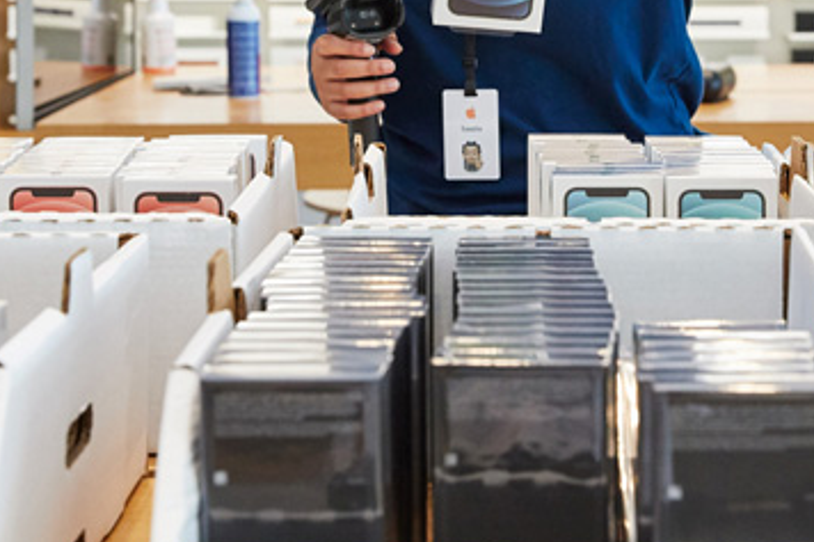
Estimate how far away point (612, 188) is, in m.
1.614
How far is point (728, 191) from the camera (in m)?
1.618
